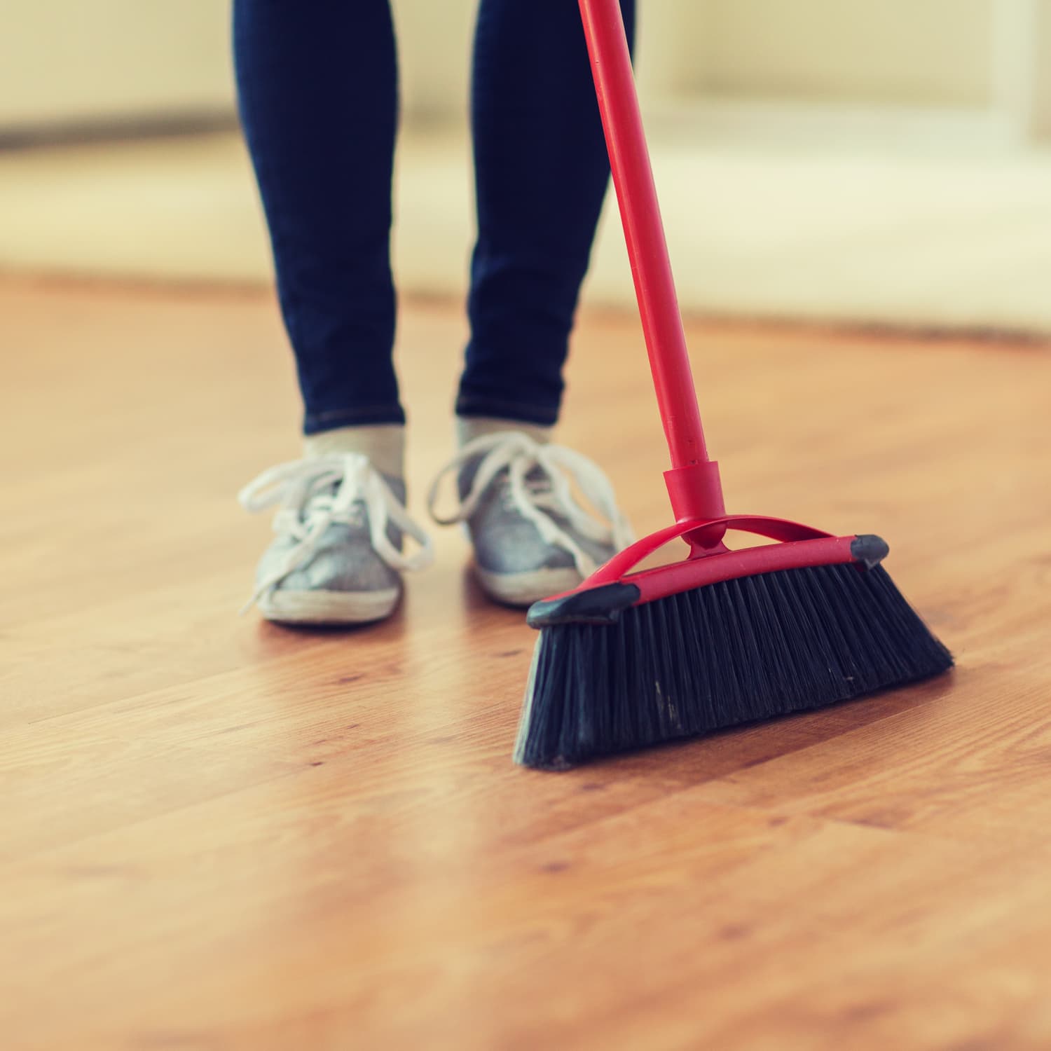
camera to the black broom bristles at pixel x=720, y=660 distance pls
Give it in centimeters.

148.0 cm

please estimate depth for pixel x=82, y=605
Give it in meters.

1.761 m

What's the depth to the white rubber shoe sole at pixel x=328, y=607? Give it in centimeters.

169.2 cm

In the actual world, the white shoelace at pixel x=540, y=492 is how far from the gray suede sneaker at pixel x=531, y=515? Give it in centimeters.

5.1 cm

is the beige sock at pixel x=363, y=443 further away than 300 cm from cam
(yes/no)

no

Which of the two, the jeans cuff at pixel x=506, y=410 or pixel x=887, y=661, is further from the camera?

the jeans cuff at pixel x=506, y=410

